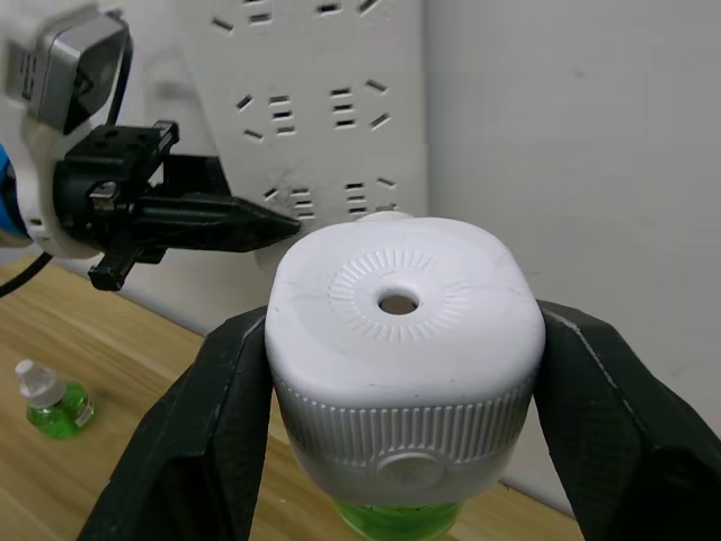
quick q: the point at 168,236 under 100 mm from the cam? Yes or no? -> No
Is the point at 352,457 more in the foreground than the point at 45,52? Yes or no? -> Yes
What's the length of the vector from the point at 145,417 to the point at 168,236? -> 142 mm
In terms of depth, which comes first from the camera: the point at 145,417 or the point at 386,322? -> The point at 145,417
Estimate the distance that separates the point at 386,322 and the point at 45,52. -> 149 mm
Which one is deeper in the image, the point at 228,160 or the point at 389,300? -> The point at 228,160
